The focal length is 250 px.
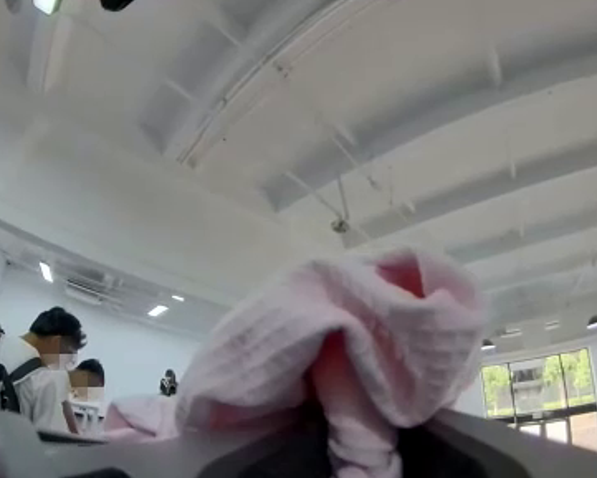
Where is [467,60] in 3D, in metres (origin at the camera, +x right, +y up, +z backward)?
(1.251, 1.551, -1.562)

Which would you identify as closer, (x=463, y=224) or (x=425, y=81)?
(x=425, y=81)

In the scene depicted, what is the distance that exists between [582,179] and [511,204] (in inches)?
43.92

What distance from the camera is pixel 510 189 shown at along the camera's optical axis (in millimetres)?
2450

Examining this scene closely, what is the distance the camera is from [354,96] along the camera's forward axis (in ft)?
6.888

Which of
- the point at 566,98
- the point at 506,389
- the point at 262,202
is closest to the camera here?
the point at 566,98

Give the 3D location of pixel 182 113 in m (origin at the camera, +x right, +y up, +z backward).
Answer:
(-1.075, 1.128, -2.217)

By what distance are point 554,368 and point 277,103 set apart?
324.02 inches

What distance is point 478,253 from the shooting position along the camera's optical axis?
3.673 meters

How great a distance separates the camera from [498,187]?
2558mm

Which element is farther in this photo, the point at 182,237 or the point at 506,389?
the point at 506,389

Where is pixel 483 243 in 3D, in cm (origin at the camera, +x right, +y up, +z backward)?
(325.3, 0.3, -365.3)

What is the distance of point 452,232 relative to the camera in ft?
11.800

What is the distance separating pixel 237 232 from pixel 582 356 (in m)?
8.374

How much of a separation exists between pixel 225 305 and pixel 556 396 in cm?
808.9

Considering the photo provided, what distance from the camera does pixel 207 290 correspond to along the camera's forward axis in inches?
96.01

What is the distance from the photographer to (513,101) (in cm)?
149.9

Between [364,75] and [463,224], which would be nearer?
[364,75]

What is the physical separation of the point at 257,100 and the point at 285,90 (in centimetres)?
31.3

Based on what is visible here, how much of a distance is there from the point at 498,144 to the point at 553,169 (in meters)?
0.919

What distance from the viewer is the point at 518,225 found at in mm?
3087

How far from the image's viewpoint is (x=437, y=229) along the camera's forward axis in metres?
3.594

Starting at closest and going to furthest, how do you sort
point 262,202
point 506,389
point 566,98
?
1. point 566,98
2. point 262,202
3. point 506,389
